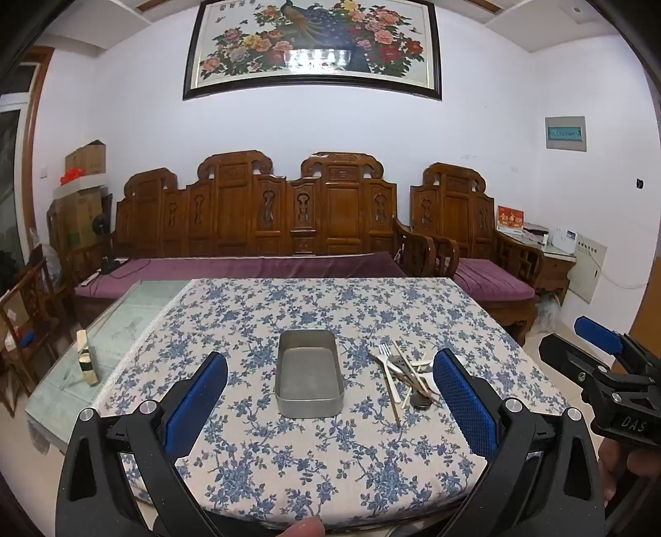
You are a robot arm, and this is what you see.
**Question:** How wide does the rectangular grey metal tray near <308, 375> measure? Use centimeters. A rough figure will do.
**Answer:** Roughly 14 cm

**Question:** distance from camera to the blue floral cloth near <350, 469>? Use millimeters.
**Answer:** Roughly 315 mm

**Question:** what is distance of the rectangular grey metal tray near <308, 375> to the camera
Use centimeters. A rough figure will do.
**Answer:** Roughly 51 cm

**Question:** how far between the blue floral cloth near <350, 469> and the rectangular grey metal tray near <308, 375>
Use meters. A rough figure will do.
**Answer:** Roughly 0.23 m

